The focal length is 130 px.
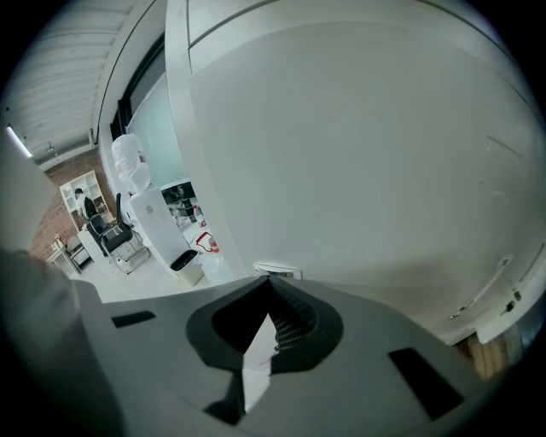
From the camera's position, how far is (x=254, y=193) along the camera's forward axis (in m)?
0.092

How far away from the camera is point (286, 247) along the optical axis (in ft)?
0.332

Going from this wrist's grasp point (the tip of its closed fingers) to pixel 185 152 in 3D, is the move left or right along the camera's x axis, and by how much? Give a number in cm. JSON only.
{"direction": "left", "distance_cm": 7.1}

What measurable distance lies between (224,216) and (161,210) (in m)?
1.157

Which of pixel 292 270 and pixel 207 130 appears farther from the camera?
pixel 292 270

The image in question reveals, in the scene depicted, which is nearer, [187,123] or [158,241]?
[187,123]

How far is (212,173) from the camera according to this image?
0.098m

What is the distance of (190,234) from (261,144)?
4.162 ft

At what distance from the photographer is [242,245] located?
0.117 meters

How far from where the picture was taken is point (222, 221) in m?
0.114

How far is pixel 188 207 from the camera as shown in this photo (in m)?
1.201

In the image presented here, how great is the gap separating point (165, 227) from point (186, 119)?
3.861ft

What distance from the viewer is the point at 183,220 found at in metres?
1.265

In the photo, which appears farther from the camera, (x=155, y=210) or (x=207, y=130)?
(x=155, y=210)

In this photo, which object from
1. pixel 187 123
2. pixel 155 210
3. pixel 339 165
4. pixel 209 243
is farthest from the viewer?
pixel 155 210

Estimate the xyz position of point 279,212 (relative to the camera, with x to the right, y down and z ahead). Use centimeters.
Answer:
(0.6, -0.1, 9.3)

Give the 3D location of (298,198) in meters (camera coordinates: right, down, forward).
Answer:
(0.018, -0.010, 0.082)

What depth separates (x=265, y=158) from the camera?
7.8 cm

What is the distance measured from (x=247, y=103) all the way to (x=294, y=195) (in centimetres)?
6.6

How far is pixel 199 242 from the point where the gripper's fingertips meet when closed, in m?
0.700

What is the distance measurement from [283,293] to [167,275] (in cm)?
164.8

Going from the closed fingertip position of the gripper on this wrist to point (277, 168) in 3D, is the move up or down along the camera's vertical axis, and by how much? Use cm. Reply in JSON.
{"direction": "up", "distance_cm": 8.2}

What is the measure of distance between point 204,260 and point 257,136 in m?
0.747

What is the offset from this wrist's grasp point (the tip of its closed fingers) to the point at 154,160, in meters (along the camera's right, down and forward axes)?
(-1.462, -0.727, 1.127)

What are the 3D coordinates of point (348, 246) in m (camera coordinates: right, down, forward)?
(0.055, 0.023, 0.081)

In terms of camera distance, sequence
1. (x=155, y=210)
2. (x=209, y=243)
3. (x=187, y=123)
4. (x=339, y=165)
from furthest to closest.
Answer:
(x=155, y=210) → (x=209, y=243) → (x=187, y=123) → (x=339, y=165)

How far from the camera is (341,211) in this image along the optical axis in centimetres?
7.4
